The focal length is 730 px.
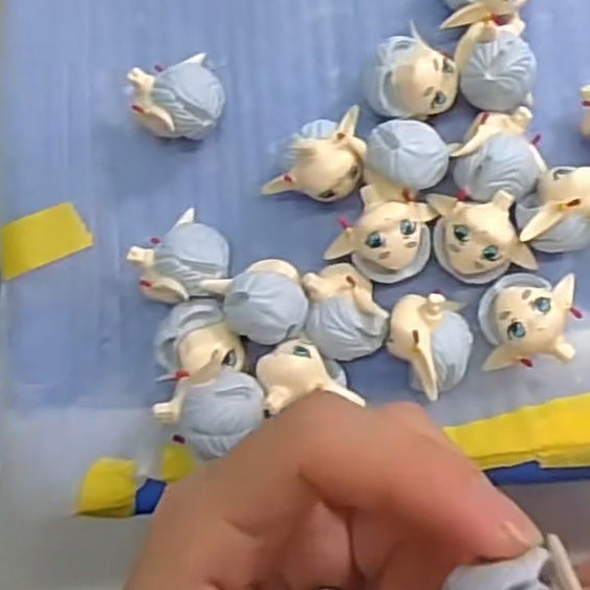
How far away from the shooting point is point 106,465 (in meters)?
0.23

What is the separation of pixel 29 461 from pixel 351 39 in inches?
6.34

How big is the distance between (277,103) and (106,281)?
0.257 ft

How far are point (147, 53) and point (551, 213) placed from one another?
14.1cm

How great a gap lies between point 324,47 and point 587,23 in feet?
0.28

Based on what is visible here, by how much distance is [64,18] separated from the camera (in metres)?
0.23

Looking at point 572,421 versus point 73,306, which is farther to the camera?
point 73,306

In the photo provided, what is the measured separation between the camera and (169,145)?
243 millimetres

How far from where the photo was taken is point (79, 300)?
0.23 metres

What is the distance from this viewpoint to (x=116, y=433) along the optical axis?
24.4cm

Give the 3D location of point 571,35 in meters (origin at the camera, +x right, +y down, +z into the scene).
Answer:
(0.089, -0.083, 0.219)

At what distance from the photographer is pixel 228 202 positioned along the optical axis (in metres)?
0.24

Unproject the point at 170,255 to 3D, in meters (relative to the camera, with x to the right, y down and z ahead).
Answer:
(-0.037, -0.013, 0.224)

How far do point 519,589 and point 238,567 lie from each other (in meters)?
0.06

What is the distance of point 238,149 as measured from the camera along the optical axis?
0.24m

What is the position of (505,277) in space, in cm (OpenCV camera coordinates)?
(6.4, -0.6, 21.9)

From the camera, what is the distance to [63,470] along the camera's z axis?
23.5 centimetres

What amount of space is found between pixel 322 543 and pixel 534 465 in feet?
0.23

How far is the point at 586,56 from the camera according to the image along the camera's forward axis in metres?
0.22

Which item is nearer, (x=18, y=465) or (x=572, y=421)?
(x=572, y=421)
